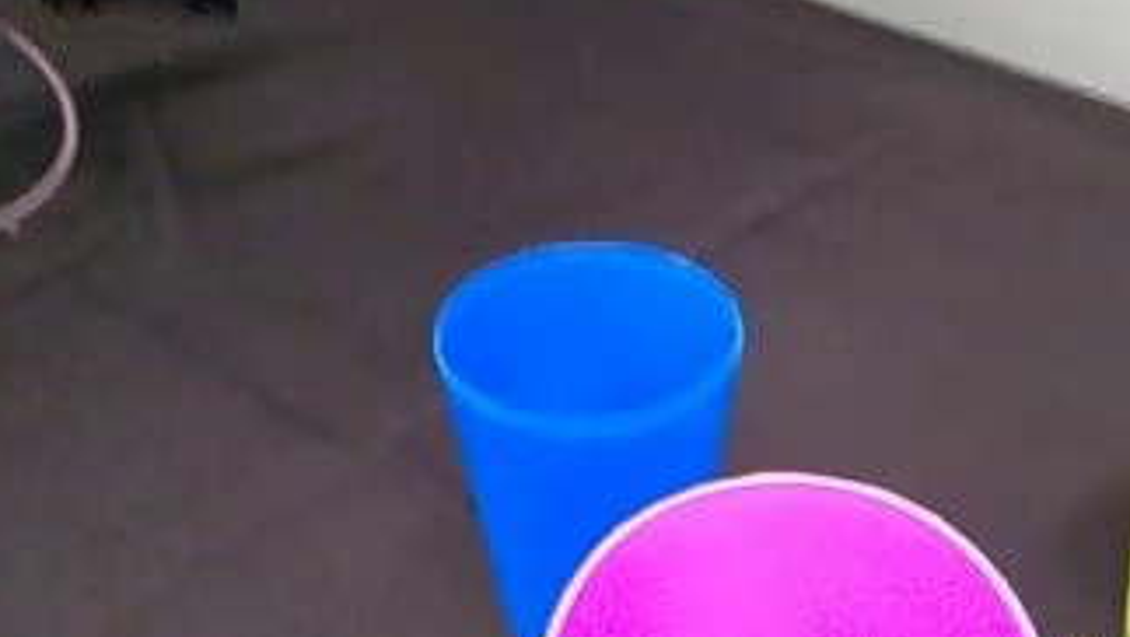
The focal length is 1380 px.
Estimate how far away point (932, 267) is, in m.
0.457
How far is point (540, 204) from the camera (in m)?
0.489
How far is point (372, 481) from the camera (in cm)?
36.6
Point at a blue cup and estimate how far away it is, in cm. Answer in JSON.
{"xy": [589, 358], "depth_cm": 32.2}
